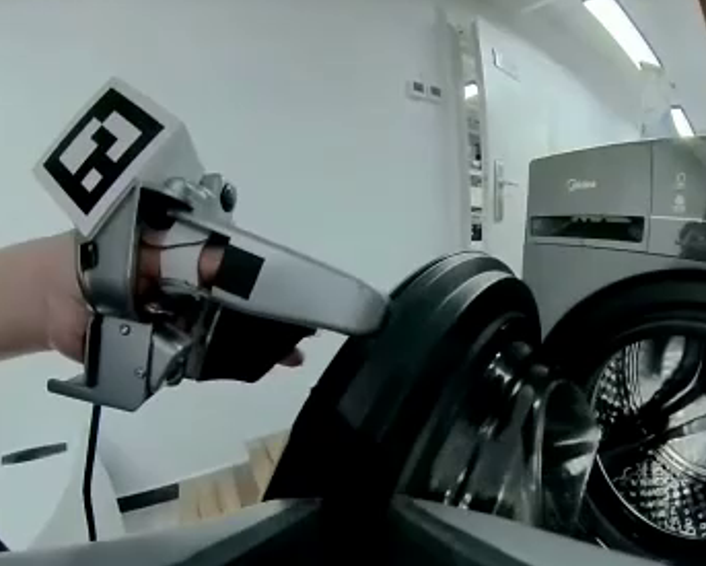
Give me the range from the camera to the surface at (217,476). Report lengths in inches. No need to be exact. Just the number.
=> 44
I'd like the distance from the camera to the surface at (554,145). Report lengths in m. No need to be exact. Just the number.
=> 1.95
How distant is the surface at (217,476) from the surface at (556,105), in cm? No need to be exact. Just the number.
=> 309
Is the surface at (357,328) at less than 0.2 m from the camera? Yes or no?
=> Yes.
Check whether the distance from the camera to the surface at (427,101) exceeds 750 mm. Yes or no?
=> Yes.
